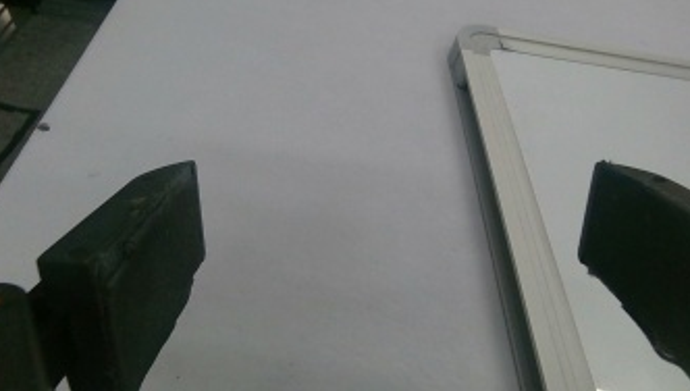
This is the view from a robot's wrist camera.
**I'd like to know which is nearer the camera: the spot at <549, 298> or the spot at <71, 105>.**
The spot at <549, 298>.

**What's the z-distance of the spot at <327, 350> from the camera? Spell it out.**
Five inches.

**dist the spot at <441, 348> to the spot at <71, 105>? Spell it out.**
Six inches.

